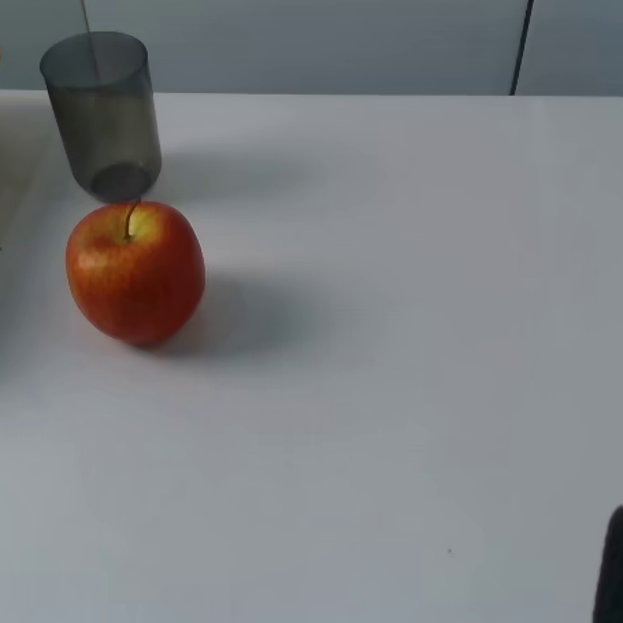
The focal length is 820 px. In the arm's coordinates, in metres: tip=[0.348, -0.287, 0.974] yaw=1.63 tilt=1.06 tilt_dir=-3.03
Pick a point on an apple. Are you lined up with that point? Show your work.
Apple: at (133, 255)
Where the gripper would land if it went straight down: below the image
Error right in the image ≈ -0.081 m
Error up in the image ≈ 0.251 m
Image right, in the arm's axes = (cos(yaw), sin(yaw)) = (cos(1.63), sin(1.63)) = (-0.059, 0.998)
Image up, in the arm's axes = (-sin(yaw), cos(yaw)) = (-0.998, -0.059)
Move = error right × image right + error up × image up = -0.081 × (-0.059, 0.998) + 0.251 × (-0.998, -0.059) = (-0.246, -0.096) m
Goal = tip + move = (0.348, -0.287) + (-0.246, -0.096) = (0.102, -0.383) m
Length of the move = √((-0.246)² + (-0.096)²) = 0.264 m
Lined up (within 0.02 m)? 0.264 ≥ 0.02, so no
